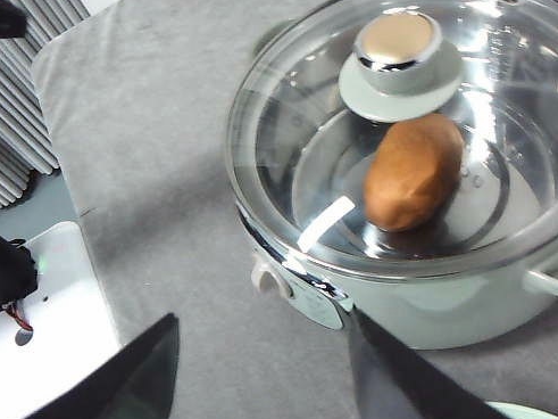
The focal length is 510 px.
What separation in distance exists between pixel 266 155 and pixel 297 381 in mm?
173

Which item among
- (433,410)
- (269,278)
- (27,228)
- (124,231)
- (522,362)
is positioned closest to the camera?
(433,410)

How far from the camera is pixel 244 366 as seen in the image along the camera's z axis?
41.1cm

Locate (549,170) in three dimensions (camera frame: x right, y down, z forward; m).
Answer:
(0.185, -0.027, 0.360)

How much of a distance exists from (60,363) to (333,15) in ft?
1.226

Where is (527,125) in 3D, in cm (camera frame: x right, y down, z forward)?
(17.9, -6.0, 37.7)

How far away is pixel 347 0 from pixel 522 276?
0.739 ft

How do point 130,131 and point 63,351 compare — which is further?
point 130,131

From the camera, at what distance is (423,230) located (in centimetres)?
37.4

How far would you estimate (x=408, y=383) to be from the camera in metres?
0.091

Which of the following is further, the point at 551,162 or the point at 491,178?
the point at 491,178

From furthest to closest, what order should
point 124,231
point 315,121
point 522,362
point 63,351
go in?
point 124,231 → point 63,351 → point 315,121 → point 522,362

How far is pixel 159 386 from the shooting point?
103mm

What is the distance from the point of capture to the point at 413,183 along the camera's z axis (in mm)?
340

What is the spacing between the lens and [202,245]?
481mm

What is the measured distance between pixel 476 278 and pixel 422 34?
13.0 centimetres

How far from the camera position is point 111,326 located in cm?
46.2

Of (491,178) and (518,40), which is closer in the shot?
(518,40)

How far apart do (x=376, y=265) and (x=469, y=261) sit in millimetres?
47

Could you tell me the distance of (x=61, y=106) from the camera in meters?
0.646

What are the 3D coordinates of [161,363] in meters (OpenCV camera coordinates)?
(-0.024, 0.031, 0.104)

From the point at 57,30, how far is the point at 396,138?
4.292 feet

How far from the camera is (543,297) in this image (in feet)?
1.014
